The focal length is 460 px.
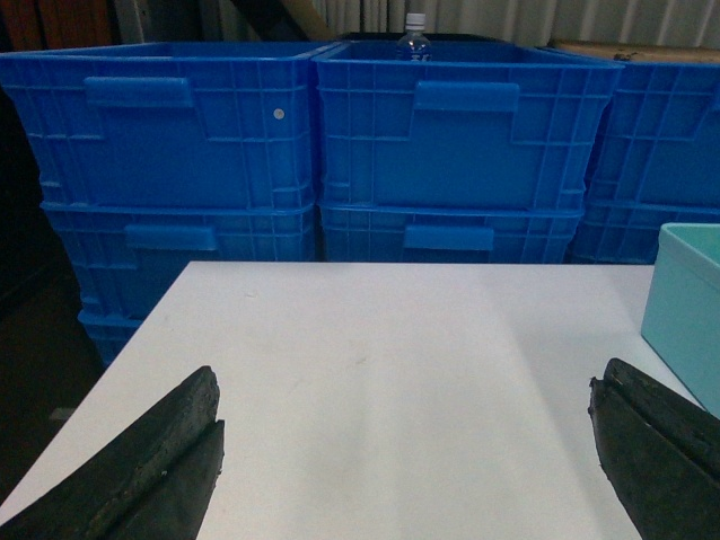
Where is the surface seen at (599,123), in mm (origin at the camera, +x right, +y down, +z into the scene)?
(283, -173, 531)

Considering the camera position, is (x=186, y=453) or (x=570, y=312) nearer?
(x=186, y=453)

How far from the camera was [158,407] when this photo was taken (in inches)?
3.32

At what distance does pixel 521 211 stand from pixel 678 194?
0.200 metres

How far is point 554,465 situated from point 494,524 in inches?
2.49

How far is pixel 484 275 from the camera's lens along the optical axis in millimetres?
506

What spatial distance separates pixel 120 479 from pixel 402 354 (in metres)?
0.335

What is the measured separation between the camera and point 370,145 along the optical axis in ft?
1.660

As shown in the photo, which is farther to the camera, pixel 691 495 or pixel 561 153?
pixel 561 153

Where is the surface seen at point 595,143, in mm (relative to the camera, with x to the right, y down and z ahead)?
(284, -153, 544)

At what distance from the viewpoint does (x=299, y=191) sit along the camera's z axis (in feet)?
1.673

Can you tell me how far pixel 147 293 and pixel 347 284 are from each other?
10.38 inches

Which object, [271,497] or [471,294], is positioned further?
[471,294]

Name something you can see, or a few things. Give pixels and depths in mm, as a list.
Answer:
- bare white table (394, 373): 371 mm

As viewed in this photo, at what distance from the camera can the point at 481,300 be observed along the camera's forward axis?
18.23 inches

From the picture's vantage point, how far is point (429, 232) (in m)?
0.535

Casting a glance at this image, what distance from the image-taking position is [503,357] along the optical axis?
38.7 cm

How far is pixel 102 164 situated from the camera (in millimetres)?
496
